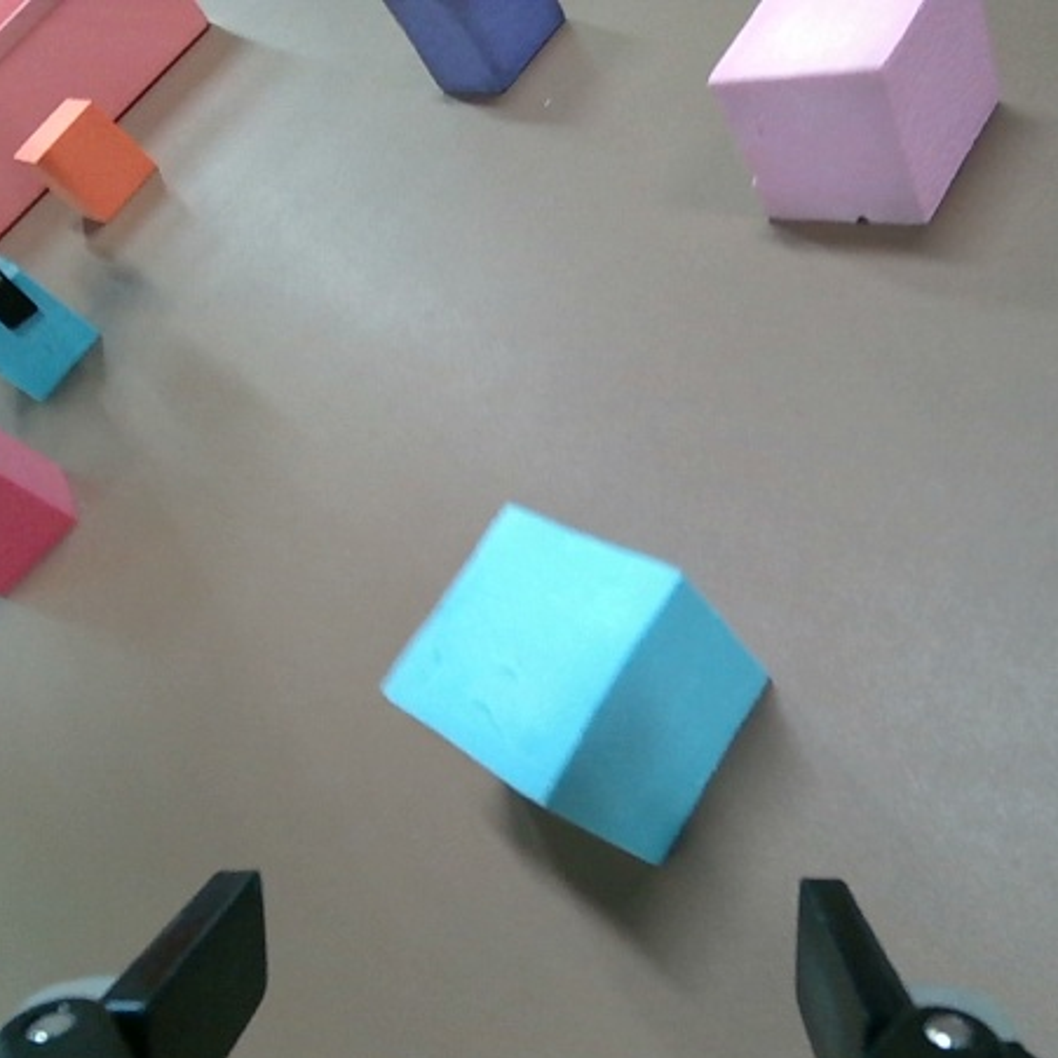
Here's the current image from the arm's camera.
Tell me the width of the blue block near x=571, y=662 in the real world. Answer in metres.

around 0.058 m

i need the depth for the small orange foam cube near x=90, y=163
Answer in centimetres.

around 67.5 cm

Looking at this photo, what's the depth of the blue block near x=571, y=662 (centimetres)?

around 20.0 cm

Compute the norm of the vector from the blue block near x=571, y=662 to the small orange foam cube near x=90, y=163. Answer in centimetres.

around 68.7 cm

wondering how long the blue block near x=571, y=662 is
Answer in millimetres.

around 82 mm

